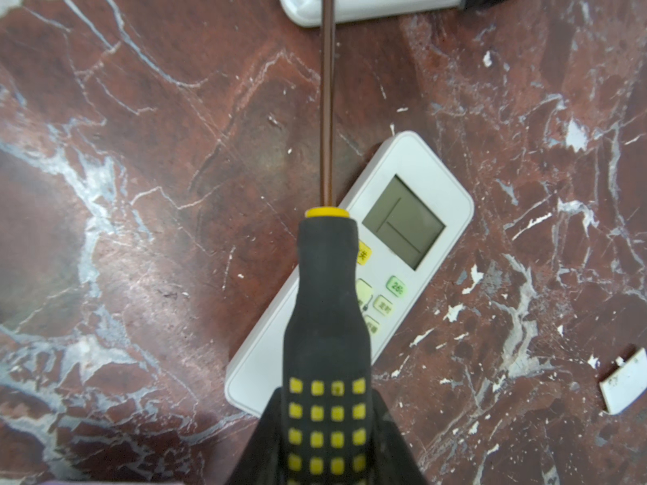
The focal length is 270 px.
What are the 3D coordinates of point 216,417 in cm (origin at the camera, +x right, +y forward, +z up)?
(-5.0, 12.8, -7.7)

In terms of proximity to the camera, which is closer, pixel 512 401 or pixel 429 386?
pixel 429 386

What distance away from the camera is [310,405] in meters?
0.061

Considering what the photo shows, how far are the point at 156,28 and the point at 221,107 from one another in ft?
0.103

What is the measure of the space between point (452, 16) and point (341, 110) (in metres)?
0.070

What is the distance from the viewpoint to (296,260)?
0.420ft

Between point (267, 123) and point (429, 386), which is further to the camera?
point (429, 386)

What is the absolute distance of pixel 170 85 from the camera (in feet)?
0.339

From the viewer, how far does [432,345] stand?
159 mm

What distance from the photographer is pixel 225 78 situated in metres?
0.108

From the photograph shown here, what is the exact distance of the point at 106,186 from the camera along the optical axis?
0.336ft

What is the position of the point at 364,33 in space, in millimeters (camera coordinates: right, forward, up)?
(18, 121, 86)

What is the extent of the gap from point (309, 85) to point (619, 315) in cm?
27.0

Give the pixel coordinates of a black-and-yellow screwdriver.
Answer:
[328,319]

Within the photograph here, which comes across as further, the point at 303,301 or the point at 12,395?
the point at 12,395

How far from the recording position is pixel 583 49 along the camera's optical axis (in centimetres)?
15.7

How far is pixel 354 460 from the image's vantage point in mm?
60

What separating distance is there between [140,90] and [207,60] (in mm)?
27
